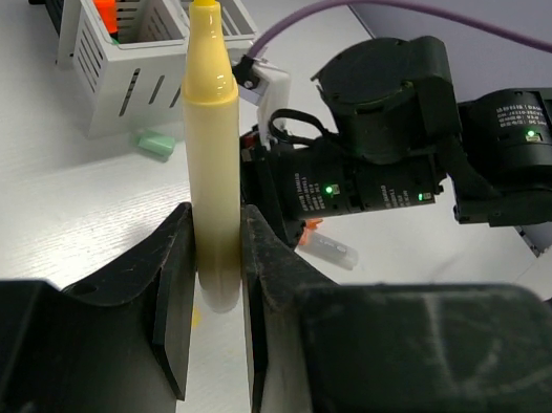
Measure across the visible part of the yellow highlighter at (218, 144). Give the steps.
Physical size ≈ 1.4 cm
Endpoints: (185, 147), (239, 143)
Size in the image = sqrt((239 - 185)^2 + (147 - 143)^2) = 54 px
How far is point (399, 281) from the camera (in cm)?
53.9
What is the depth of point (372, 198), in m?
0.281
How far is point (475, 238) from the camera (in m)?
0.652
